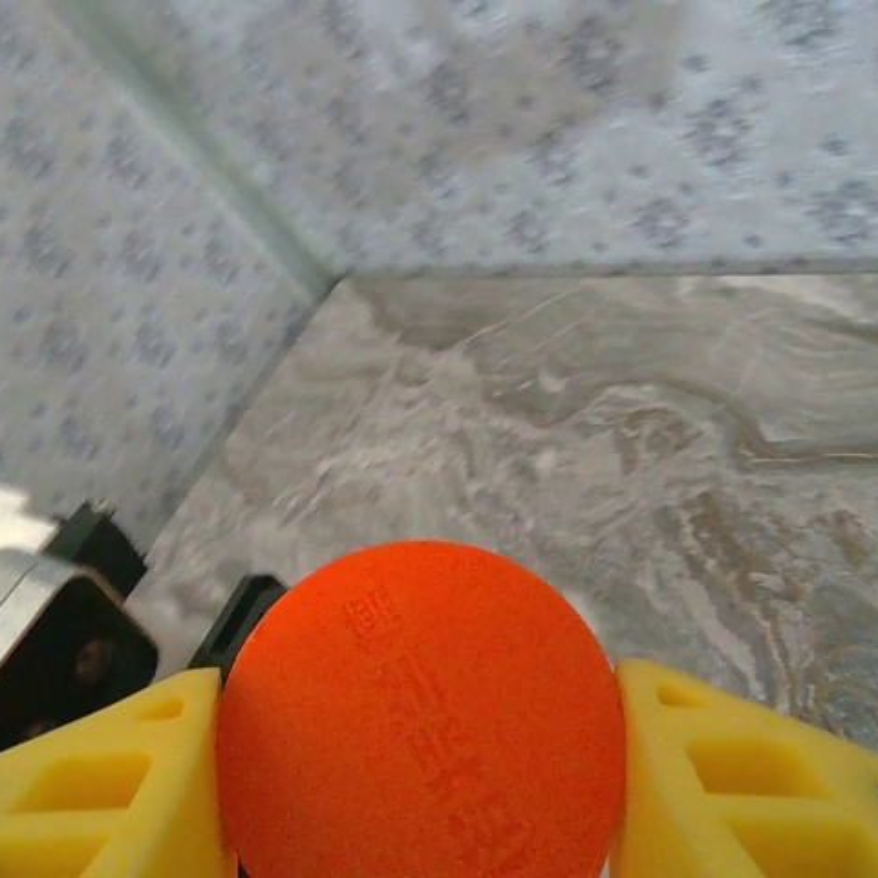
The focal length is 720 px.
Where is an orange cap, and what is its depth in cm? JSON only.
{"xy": [423, 717], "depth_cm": 7.5}
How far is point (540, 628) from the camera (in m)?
0.079
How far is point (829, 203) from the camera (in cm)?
41.1
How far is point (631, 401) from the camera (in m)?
0.462
